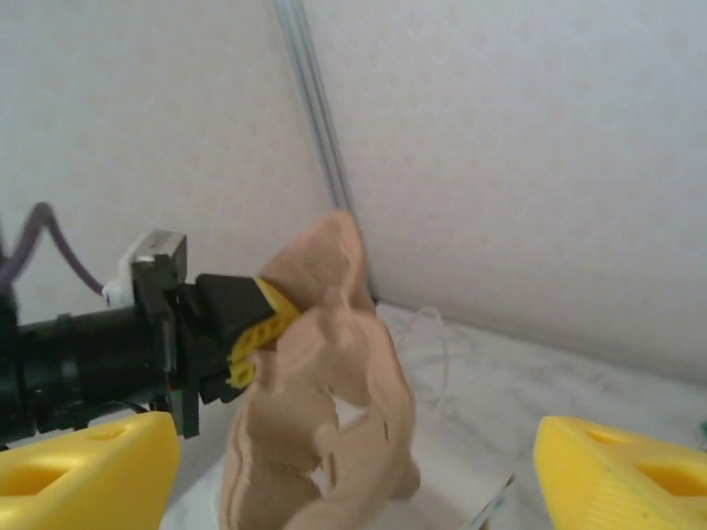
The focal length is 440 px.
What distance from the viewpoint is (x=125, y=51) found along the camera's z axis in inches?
22.75

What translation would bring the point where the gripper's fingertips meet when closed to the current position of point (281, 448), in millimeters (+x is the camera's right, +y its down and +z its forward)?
(-36, 54, 122)

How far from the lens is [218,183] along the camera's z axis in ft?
2.36

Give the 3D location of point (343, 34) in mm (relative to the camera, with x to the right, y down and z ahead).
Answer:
(-18, -391, 724)

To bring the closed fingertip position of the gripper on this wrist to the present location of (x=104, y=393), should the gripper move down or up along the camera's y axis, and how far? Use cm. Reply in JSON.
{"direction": "down", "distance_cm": 2.7}

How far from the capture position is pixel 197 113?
0.67 meters

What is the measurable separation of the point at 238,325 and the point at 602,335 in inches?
26.68

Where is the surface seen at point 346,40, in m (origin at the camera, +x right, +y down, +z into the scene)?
(-0.012, -0.382, 0.725)

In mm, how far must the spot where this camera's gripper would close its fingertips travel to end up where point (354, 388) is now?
126

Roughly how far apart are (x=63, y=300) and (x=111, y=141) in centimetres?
22.2

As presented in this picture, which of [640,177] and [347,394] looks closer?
[347,394]

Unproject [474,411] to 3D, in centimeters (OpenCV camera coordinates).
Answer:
(19.4, 22.9, 69.7)

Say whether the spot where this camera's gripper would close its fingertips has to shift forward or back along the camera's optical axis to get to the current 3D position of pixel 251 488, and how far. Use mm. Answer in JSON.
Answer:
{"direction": "forward", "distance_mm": 97}

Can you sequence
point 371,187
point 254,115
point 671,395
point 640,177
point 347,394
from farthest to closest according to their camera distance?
1. point 371,187
2. point 254,115
3. point 671,395
4. point 640,177
5. point 347,394

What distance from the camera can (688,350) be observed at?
0.64 m

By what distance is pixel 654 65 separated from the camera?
483 mm

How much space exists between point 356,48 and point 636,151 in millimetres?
451

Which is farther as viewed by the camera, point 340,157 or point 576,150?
point 340,157

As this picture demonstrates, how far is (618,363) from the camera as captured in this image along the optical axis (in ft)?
2.31

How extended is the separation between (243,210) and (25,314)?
1.150 ft

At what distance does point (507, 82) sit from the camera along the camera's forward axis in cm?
59.4

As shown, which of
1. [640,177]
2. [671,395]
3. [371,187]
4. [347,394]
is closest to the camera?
[347,394]

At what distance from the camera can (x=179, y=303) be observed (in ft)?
0.79

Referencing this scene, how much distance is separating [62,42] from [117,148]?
0.436 ft

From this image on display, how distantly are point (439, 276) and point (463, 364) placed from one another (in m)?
0.19

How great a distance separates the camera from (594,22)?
49.7cm
